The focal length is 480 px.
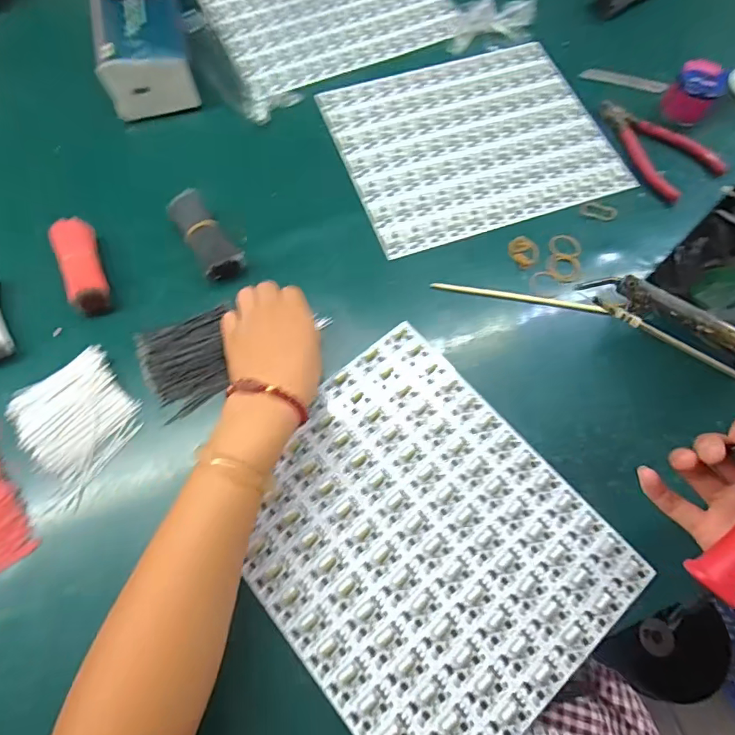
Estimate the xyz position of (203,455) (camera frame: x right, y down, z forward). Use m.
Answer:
(-0.109, 0.059, 0.320)

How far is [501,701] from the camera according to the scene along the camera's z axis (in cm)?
33.8

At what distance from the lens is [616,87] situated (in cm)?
58.0

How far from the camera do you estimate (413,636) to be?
354 millimetres

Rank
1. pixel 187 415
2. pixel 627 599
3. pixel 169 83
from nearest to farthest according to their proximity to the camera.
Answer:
pixel 627 599 < pixel 187 415 < pixel 169 83

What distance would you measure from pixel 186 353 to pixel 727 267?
0.466m

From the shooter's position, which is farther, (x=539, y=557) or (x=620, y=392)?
(x=620, y=392)

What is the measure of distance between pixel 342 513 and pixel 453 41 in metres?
0.577

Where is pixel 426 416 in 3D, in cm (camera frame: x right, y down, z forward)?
(5.2, 4.3, 42.1)

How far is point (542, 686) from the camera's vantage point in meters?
0.342

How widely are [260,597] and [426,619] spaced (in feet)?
0.414

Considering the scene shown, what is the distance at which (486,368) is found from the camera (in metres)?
0.436

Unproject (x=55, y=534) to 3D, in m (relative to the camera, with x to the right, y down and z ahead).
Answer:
(-0.247, 0.132, 0.379)

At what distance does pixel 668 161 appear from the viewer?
53.4cm

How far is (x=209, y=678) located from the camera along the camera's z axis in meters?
0.296

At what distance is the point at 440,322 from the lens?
1.508 feet

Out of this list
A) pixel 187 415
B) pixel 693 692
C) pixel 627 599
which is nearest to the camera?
pixel 627 599

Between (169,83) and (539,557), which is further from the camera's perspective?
(169,83)

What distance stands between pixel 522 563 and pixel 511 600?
1.12 inches

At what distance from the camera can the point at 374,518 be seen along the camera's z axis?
15.23 inches

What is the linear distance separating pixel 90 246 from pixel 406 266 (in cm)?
30.4

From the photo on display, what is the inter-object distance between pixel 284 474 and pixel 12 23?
24.61 inches
